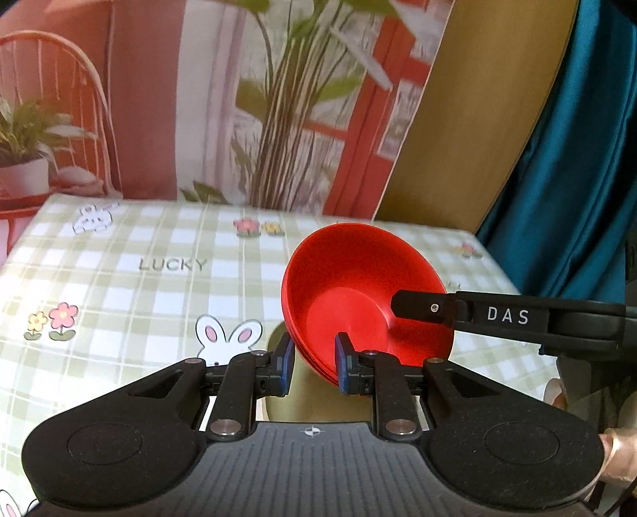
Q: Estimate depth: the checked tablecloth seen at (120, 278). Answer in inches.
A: 11.7
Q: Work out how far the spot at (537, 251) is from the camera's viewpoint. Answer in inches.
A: 20.0
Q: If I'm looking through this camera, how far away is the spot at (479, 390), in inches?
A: 2.8
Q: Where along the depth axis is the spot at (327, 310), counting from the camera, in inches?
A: 7.7
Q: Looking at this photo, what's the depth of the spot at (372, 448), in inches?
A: 2.0
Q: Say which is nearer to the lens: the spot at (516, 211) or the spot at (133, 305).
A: spot at (133, 305)
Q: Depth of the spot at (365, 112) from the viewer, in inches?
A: 16.4
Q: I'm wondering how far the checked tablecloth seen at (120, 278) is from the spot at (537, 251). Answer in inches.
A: 29.2
